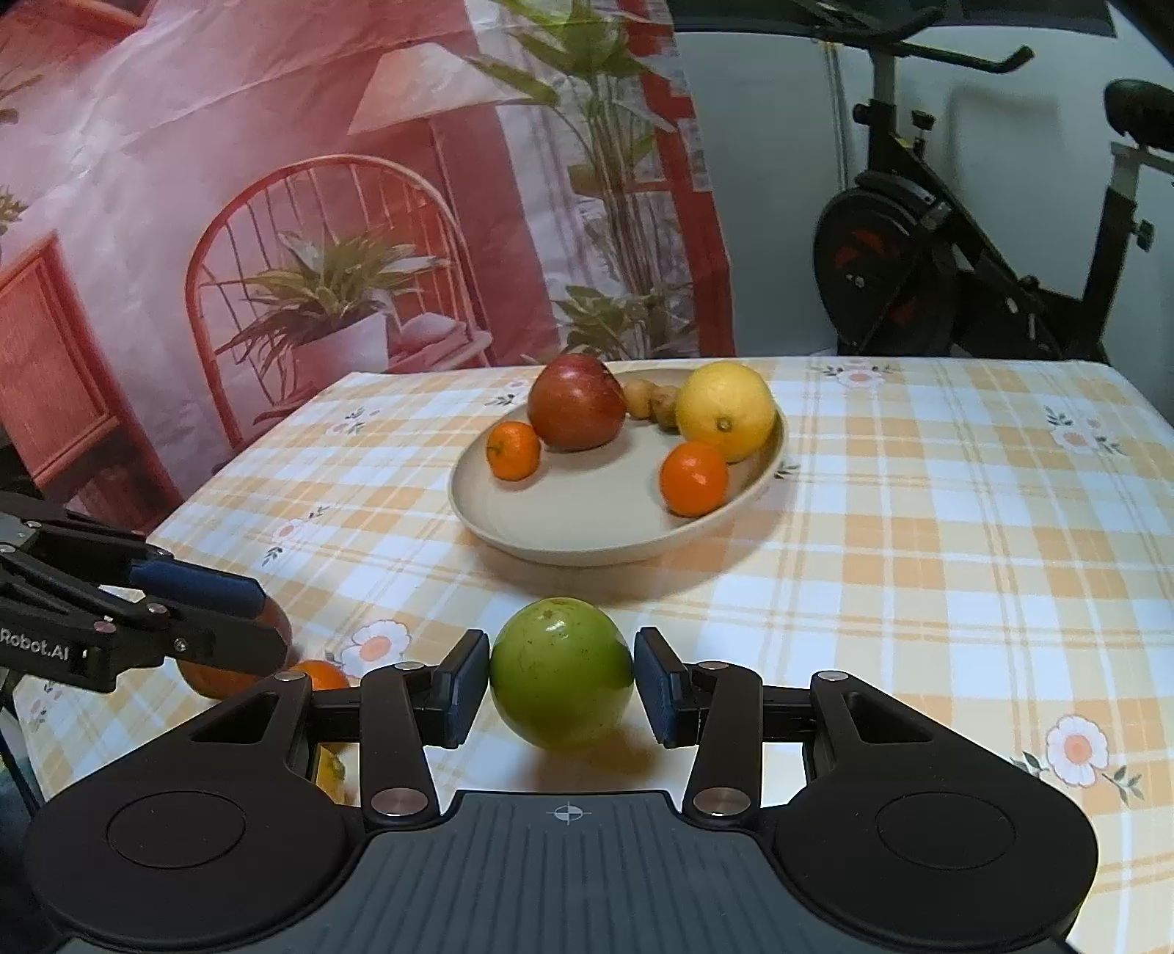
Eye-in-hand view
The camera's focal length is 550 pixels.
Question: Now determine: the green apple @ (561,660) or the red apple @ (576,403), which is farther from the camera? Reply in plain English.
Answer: When the green apple @ (561,660) and the red apple @ (576,403) are compared by camera distance, the farther is the red apple.

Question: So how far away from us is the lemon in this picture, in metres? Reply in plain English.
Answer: The lemon appears at a camera distance of 0.268 m.

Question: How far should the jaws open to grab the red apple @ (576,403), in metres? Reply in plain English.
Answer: The real-world width of the red apple @ (576,403) is close to 0.059 m.

